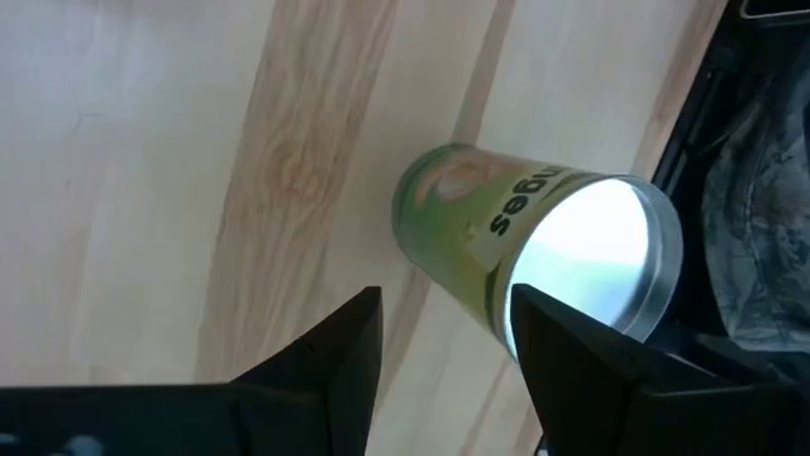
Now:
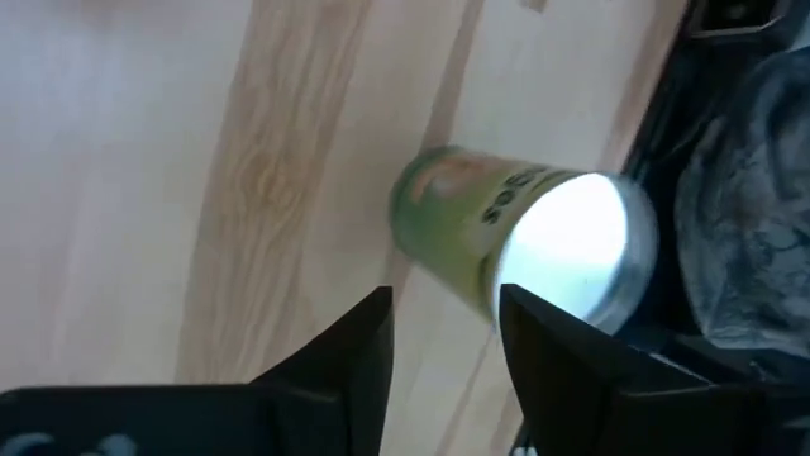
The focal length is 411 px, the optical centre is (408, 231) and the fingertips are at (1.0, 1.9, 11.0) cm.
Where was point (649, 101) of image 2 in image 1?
[690, 90]
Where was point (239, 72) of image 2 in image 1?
[265, 59]
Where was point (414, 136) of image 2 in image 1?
[443, 128]
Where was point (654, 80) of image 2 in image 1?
[696, 68]
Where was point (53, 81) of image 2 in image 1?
[67, 74]
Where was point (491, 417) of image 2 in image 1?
[514, 422]
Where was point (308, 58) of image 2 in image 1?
[336, 44]
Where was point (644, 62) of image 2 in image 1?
[686, 52]
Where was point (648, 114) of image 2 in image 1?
[688, 103]
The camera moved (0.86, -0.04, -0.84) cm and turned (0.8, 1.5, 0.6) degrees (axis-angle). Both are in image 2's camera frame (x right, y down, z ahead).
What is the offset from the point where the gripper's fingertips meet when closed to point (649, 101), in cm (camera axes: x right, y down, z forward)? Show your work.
In image 1: (690, 90)
Lens distortion: small
Without the rotation = (690, 90) rotated by (-0.8, -1.5, -0.6) degrees = (672, 96)
Shift in x = 672 - 649 = 23 px
Pixels from centre = 672 - 408 = 264 px
Depth = (focal length · move right - pixels from centre · move ahead) / shift = (411 · 0.86 - 264 · (-0.84)) / 23 = (353.46 - (-221.76)) / 23 = 575.22 / 23 = 25.0 cm
Right of the camera ≈ 14.8 cm
Down from the camera ≈ -8.0 cm
Offset = (right, down, depth) - fingertips = (14.8, -8.0, 25.0) - (1.0, 1.9, 11.0) = (13.8, -9.9, 14.0) cm
Would the fingertips close on that exact spot? no
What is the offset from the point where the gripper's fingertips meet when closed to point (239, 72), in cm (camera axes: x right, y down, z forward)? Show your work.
In image 1: (265, 59)
Lens distortion: small
Without the rotation = (265, 59) rotated by (-0.8, -1.5, -0.6) degrees = (252, 66)
Shift in x = 252 - 239 = 13 px
Pixels from centre = 252 - 408 = -156 px
Depth = (focal length · move right - pixels from centre · move ahead) / shift = (411 · 0.86 - (-156) · (-0.84)) / 13 = (353.46 - 131.04) / 13 = 222.42 / 13 = 17.1 cm
Right of the camera = (x - centre x) · depth / focal length = (239 - 408) · 17.1 / 411 = -7.0 cm
Down from the camera = (y - centre y) · depth / focal length = (72 - 231) · 17.1 / 411 = -6.6 cm
Offset = (right, down, depth) - fingertips = (-7.0, -6.6, 17.1) - (1.0, 1.9, 11.0) = (-8.0, -8.5, 6.1) cm
Would the fingertips close on that exact spot? no
